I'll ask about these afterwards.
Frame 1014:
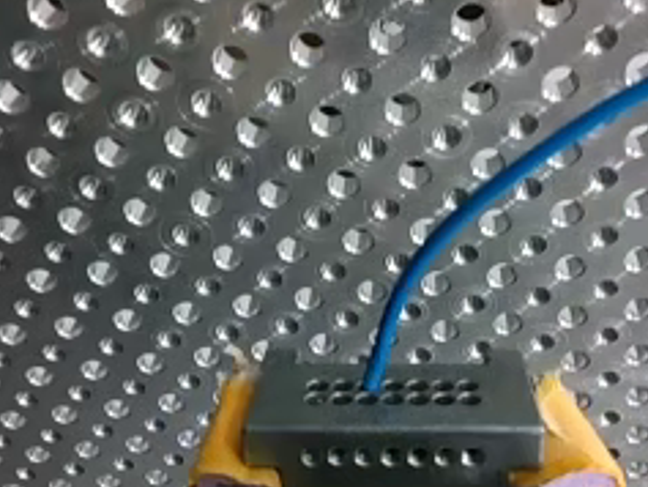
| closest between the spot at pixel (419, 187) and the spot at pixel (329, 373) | The spot at pixel (329, 373). |
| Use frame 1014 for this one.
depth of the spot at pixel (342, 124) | 21.9 centimeters. |
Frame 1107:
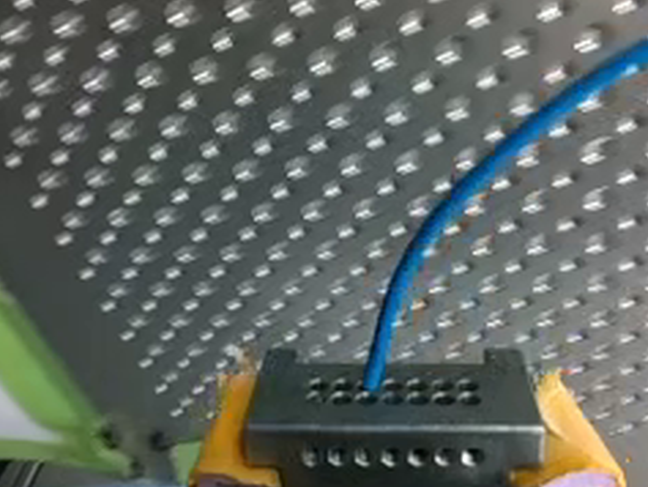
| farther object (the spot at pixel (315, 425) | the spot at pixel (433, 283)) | The spot at pixel (433, 283). |
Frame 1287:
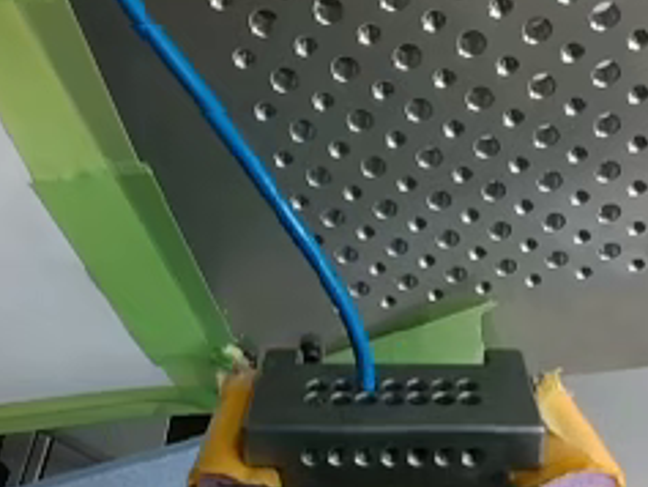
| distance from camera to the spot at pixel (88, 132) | 28.8 centimeters. |
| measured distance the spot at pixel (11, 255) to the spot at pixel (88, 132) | 7.5 centimeters. |
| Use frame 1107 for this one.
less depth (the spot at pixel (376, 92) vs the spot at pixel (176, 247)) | The spot at pixel (376, 92). |
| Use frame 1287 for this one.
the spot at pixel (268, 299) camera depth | 34.3 centimeters. |
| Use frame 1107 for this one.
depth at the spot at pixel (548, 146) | 26.3 centimeters. |
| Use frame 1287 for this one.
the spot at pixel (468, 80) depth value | 26.4 centimeters. |
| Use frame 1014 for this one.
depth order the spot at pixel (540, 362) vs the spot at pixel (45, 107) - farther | The spot at pixel (540, 362). |
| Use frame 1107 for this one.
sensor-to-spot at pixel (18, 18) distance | 27.5 centimeters. |
